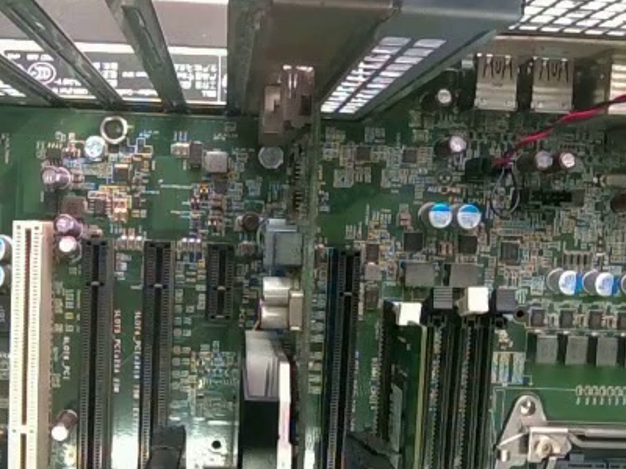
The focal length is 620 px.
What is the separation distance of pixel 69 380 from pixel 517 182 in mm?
166

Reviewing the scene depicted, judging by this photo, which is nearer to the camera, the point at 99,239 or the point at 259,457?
the point at 259,457

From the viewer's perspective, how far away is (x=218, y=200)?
20.5cm

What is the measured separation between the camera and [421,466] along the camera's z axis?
215 millimetres

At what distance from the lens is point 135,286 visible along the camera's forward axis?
20.1 centimetres

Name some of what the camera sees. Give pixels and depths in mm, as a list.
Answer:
- motherboard [210,338]: 206 mm

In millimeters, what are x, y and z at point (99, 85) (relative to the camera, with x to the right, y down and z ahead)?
(-61, -43, 172)

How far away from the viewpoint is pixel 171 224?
203 millimetres

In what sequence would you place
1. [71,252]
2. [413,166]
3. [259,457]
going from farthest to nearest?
1. [413,166]
2. [71,252]
3. [259,457]

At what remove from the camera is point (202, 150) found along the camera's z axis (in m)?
0.204

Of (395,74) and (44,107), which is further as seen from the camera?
(44,107)

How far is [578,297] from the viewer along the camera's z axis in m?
0.223

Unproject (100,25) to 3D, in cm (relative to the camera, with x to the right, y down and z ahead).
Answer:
(-4.1, -4.1, 11.6)

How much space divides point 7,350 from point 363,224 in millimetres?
127

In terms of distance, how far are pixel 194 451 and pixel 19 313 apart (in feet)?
0.245

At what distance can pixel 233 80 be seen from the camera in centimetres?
15.9

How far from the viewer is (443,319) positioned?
207 millimetres
